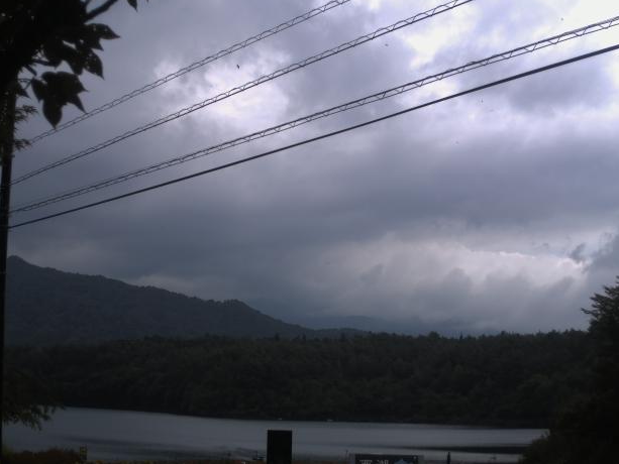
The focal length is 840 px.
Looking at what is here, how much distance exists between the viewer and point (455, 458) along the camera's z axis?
45004 mm

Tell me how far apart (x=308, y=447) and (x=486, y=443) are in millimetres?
16650

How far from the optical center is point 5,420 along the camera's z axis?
23717 mm

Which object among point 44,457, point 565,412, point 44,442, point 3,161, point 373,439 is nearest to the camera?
point 3,161

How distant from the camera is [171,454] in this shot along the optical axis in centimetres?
4070

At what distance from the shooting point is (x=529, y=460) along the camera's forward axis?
37924mm

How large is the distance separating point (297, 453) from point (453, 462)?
8.33 meters

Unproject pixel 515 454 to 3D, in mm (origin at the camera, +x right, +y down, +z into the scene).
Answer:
(12356, 13356, 50489)

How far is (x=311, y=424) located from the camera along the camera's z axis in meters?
79.8

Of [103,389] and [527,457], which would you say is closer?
[527,457]

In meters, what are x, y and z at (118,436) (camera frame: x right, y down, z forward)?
(-12.85, 13.77, 56.57)

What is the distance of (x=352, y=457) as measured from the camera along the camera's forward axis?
13.7 meters

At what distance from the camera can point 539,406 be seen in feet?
259

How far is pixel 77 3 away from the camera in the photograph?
161 inches

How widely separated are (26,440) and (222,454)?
18.6 metres

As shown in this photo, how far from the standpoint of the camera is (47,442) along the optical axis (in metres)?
49.7

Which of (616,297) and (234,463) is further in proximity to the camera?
(616,297)

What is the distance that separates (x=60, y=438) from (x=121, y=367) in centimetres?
2470

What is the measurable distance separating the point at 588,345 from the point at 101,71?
249 feet

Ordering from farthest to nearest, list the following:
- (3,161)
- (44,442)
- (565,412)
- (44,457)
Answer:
(44,442), (565,412), (44,457), (3,161)

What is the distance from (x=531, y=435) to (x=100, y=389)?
37.3m

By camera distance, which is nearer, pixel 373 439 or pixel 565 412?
pixel 565 412

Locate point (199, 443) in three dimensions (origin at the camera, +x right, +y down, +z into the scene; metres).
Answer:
(-6.95, 13.37, 53.10)
